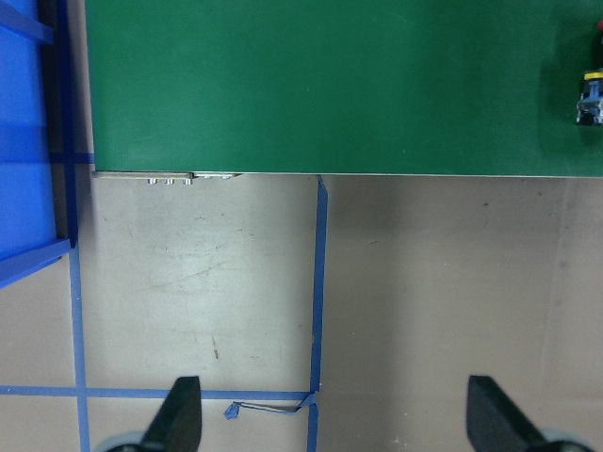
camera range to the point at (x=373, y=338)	44.8 cm.
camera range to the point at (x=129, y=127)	33.9 cm.
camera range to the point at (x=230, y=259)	43.1 cm.
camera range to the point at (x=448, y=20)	33.3 cm.
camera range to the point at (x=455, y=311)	44.5 cm.
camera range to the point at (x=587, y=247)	43.8 cm.
